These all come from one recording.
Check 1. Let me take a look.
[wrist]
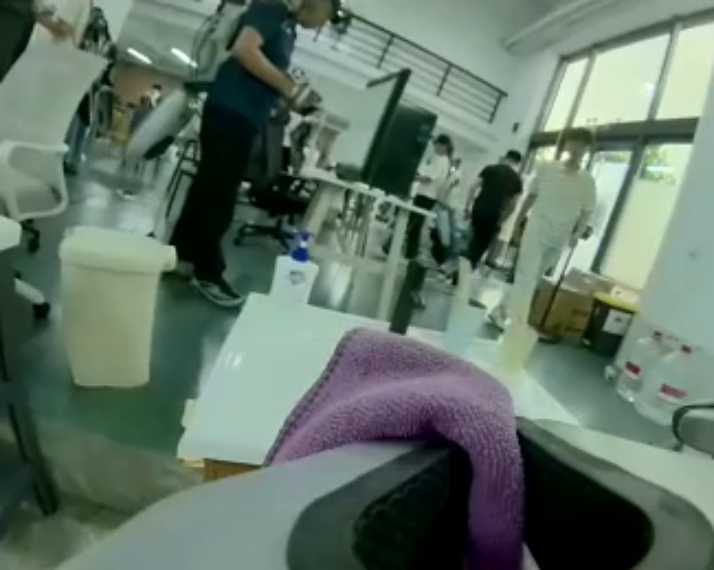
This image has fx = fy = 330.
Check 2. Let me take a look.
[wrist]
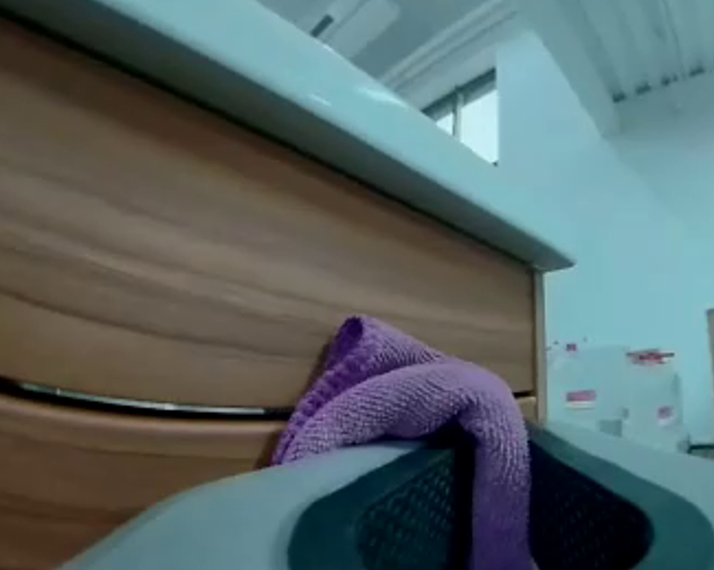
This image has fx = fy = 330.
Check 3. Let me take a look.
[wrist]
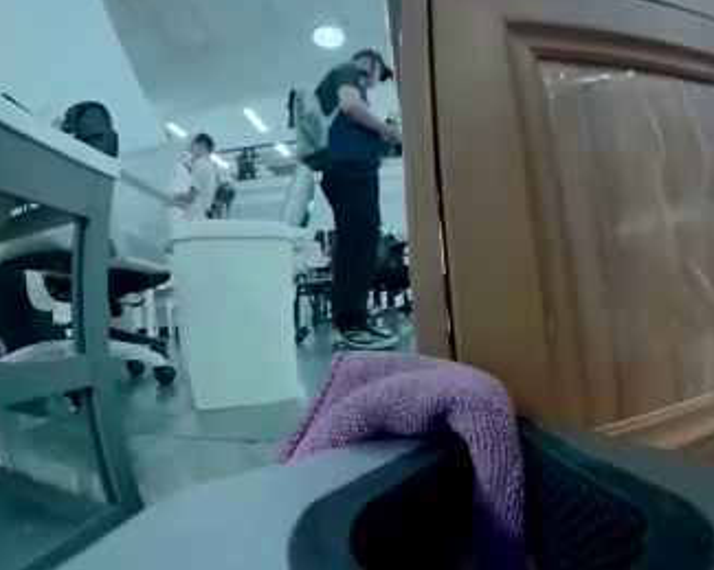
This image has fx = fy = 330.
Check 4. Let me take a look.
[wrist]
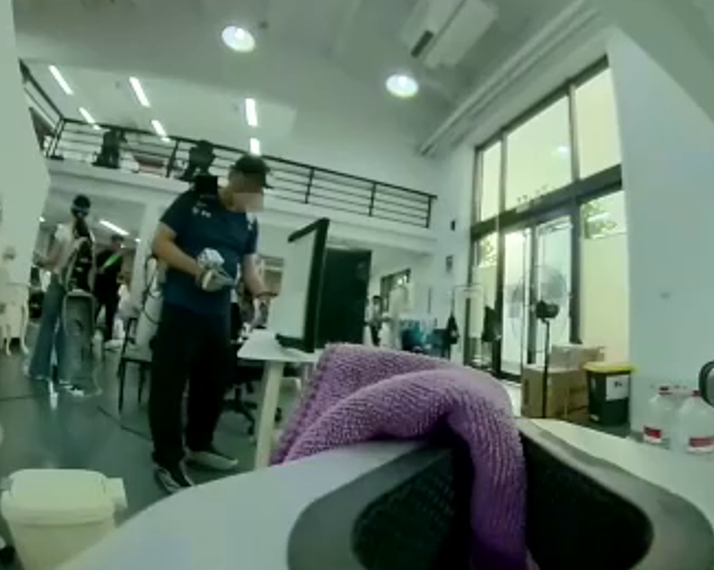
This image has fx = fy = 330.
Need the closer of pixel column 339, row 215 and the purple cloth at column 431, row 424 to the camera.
The purple cloth at column 431, row 424

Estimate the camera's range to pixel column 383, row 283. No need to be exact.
22 feet

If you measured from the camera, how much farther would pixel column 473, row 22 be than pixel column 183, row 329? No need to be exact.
7 feet

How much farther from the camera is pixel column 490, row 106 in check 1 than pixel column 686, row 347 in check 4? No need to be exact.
13 feet

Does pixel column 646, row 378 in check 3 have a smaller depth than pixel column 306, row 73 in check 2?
No

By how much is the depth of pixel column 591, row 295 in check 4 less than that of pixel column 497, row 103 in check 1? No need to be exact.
9 feet

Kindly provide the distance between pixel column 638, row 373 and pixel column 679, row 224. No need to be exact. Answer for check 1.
5 feet

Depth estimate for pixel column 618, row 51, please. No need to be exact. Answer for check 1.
11 feet

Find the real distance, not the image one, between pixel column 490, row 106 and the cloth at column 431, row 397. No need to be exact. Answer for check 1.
23 feet

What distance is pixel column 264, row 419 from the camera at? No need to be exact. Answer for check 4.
4 feet

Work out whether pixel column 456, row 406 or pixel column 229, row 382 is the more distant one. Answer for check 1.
Pixel column 229, row 382

